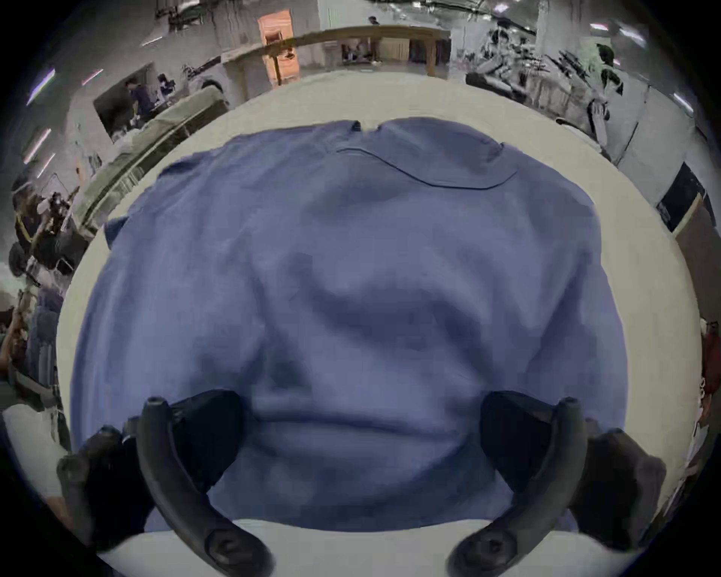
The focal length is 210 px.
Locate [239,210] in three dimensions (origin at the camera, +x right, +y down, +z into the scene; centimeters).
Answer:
(-9.0, -5.8, 13.5)

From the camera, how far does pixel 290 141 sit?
0.174 meters

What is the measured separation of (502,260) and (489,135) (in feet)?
0.707

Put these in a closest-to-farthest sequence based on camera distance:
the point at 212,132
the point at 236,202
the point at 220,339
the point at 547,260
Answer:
the point at 220,339, the point at 547,260, the point at 236,202, the point at 212,132

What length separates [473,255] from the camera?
0.109m

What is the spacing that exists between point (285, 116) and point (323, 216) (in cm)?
27.3

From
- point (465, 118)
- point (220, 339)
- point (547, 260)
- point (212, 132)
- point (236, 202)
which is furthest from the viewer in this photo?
point (212, 132)

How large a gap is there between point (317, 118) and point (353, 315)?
274 mm

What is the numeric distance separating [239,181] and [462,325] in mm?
201

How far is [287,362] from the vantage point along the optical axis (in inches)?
3.21

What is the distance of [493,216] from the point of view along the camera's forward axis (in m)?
0.121

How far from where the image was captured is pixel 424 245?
11.0 centimetres

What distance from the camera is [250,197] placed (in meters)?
0.141

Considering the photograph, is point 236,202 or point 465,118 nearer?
point 236,202

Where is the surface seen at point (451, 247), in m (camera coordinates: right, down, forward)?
(0.050, -0.023, 0.110)

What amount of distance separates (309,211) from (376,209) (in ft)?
0.133

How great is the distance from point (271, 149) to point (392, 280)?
18.1 centimetres

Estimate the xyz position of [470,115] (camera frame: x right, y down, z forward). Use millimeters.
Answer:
(171, -271, 230)

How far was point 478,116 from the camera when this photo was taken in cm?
23.2

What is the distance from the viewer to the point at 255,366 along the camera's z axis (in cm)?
8.2

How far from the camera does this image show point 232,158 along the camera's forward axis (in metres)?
0.171

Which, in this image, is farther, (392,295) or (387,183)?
(387,183)
